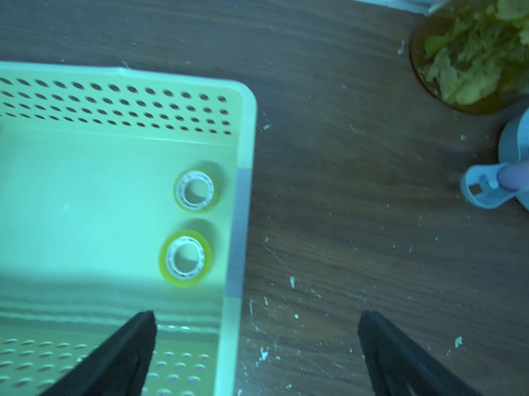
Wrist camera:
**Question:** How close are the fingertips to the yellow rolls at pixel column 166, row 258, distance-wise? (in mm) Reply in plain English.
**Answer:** The yellow rolls at pixel column 166, row 258 is 142 mm away.

